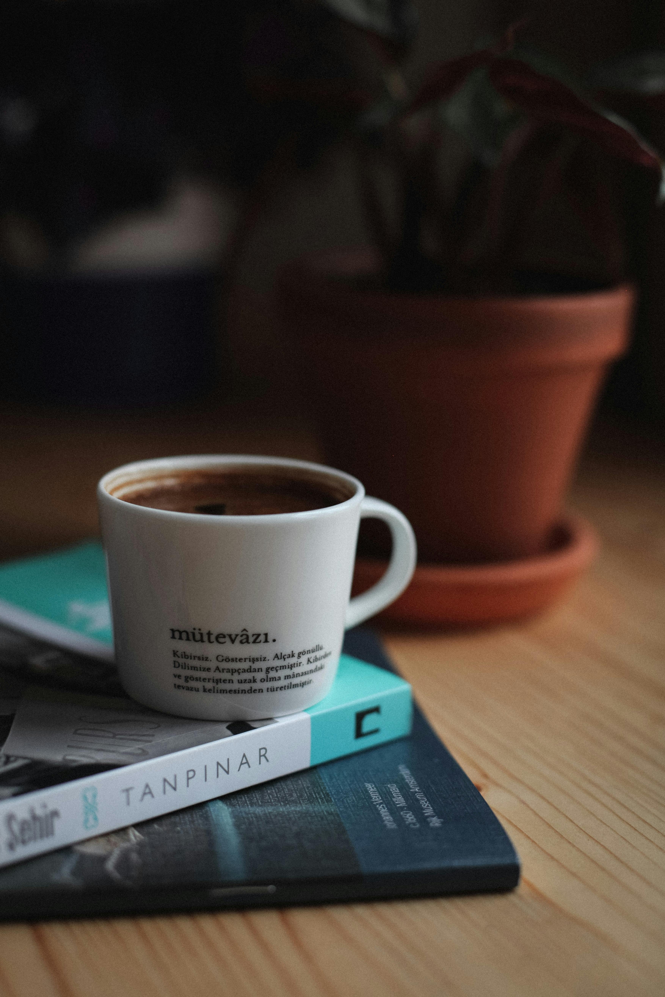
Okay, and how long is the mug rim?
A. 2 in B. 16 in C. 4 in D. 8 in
C
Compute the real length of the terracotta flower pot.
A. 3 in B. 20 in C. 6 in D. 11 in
C
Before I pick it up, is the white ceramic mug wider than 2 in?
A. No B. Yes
B
